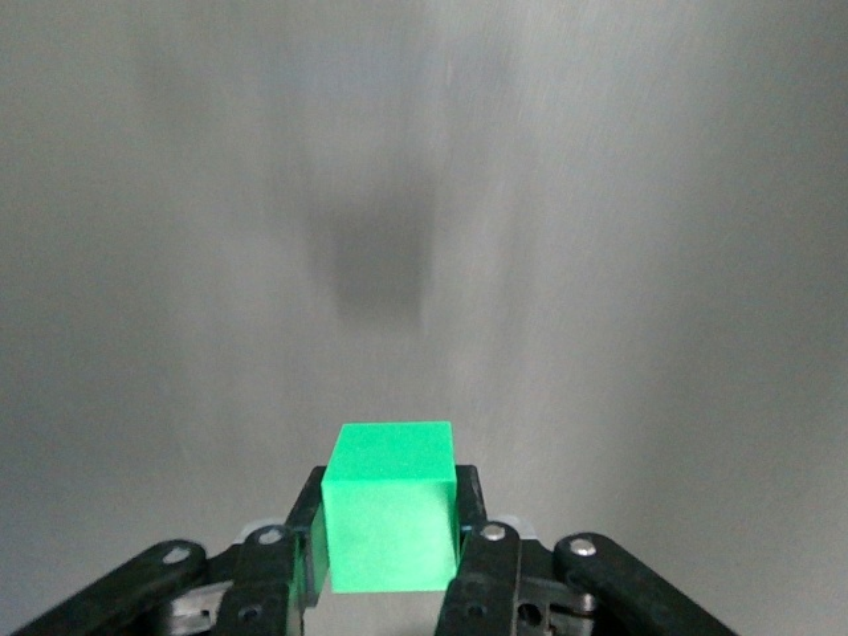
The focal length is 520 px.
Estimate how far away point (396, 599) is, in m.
0.281
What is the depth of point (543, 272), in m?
0.223
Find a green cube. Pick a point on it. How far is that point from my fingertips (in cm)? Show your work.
Where the fingertips would meet: at (395, 517), depth: about 16.4 cm
Green cube: at (390, 510), depth: about 13.4 cm
Forward = object depth - fingertip depth = 13.4 - 16.4 = -3.0 cm
Right of the fingertips: about 0.0 cm
Down from the fingertips: about -1.3 cm
Total distance = sqrt(forward^2 + right^2 + down^2) = sqrt((-3.0)^2 + 0.0^2 + (-1.3)^2) = 3.3 cm
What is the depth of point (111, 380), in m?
0.245
